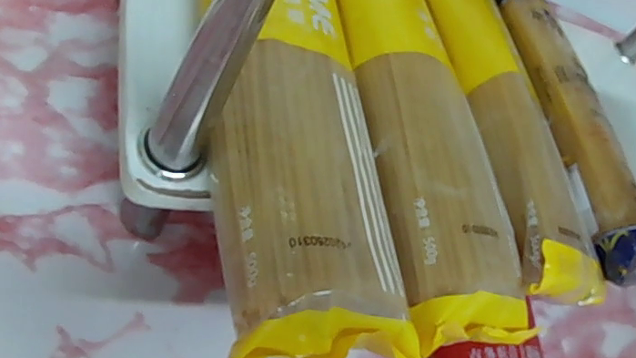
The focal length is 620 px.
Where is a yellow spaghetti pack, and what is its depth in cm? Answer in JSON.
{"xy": [300, 222], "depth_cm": 22.6}
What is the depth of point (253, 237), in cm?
22.3
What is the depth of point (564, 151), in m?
0.367
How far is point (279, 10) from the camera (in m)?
0.291
